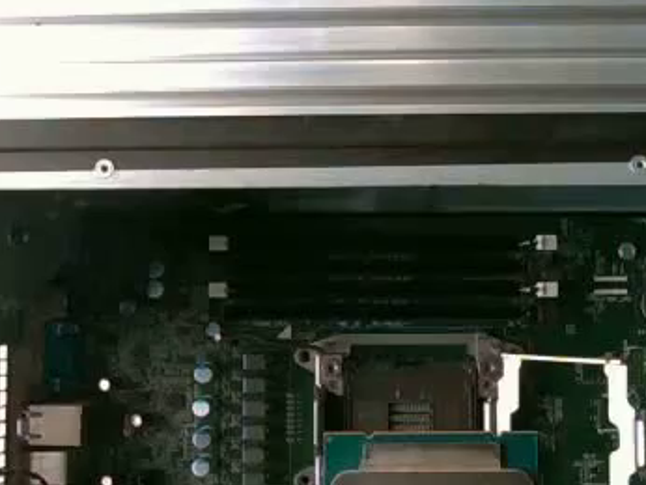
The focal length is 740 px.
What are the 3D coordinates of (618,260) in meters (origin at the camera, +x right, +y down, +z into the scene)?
(0.134, 0.008, 0.325)

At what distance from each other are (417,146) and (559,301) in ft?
0.554

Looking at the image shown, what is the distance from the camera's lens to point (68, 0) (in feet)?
1.243

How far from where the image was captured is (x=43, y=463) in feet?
1.040

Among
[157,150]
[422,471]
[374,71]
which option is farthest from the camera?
[374,71]

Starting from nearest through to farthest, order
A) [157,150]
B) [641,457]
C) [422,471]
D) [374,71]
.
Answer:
1. [422,471]
2. [157,150]
3. [641,457]
4. [374,71]

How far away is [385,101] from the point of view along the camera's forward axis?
1.172 ft

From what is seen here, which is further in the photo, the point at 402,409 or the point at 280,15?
the point at 280,15

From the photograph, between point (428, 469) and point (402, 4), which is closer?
point (428, 469)

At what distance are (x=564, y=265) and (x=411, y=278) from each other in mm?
70

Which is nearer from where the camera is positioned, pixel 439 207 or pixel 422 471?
pixel 422 471

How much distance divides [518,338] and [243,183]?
0.597 ft

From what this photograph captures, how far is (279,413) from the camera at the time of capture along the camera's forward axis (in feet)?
1.097

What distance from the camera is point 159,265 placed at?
347 mm

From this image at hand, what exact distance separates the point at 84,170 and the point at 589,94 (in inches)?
9.76

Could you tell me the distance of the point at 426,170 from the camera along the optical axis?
187mm

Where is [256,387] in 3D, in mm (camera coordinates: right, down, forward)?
(-29, 64, 330)

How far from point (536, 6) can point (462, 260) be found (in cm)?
13.2

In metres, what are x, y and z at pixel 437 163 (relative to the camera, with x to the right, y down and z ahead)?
(0.029, -0.020, 0.187)

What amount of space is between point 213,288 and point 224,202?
0.041 m

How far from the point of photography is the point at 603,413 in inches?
12.58

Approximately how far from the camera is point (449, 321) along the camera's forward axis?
1.078 ft

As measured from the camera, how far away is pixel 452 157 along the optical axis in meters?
0.187
